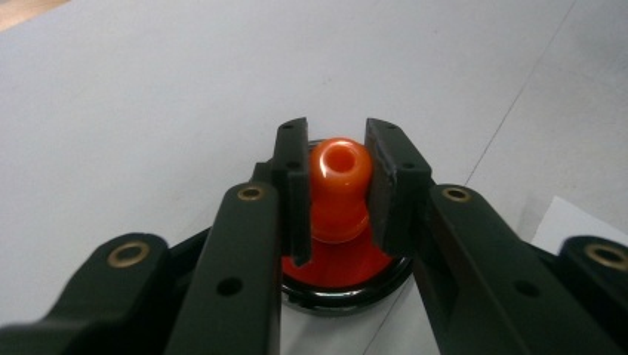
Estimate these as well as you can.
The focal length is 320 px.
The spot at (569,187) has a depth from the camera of 13.3 centimetres.
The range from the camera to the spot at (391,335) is 10.4 centimetres.
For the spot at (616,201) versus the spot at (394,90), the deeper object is the spot at (394,90).
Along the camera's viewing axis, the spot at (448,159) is 14.3 centimetres out.
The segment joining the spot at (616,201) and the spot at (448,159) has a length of 6.7 centimetres.
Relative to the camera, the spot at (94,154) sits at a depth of 15.1 centimetres.
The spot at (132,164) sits 14.7 centimetres from the camera.
